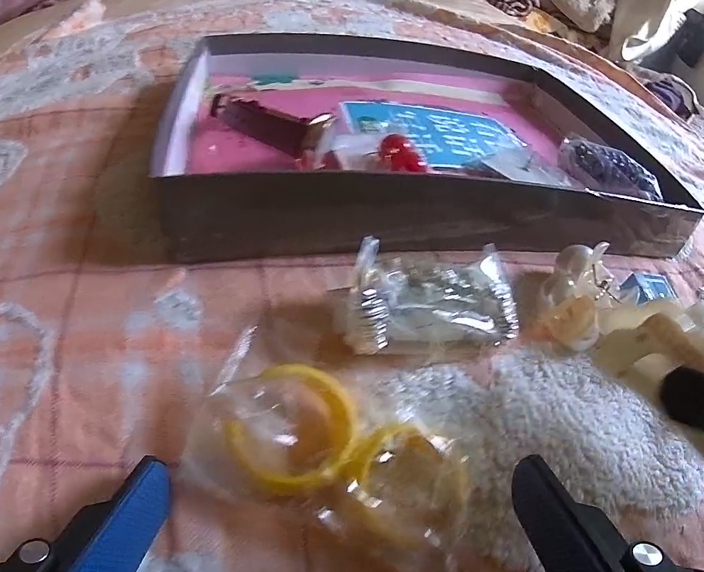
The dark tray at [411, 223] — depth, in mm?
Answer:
about 174 mm
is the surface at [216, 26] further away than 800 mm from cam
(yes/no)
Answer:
no
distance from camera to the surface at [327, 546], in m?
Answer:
about 0.104 m
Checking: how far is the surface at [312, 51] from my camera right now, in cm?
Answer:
about 31.7 cm
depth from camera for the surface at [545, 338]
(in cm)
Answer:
about 16.7 cm
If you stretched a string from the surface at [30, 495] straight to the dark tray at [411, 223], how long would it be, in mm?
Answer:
about 169 mm
